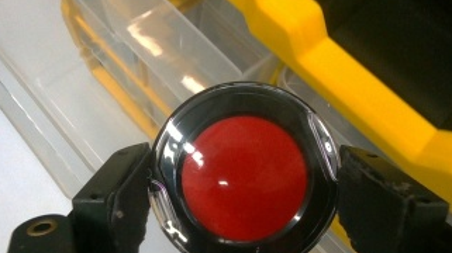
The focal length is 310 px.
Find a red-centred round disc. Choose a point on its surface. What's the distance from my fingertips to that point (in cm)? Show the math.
Where the fingertips would meet: at (236, 167), depth ≈ 11.2 cm
Red-centred round disc: at (244, 179), depth ≈ 8.4 cm
Forward = object depth − fingertip depth = 8.4 − 11.2 = -2.8 cm
Right of the fingertips ≈ 0.0 cm
Down from the fingertips ≈ 0.1 cm
Total distance = √(forward² + right² + down²) = √((-2.8)² + 0.0² + 0.1²) = 2.8 cm
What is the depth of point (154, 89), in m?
0.30
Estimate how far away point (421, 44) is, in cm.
11.8
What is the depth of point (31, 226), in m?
0.07
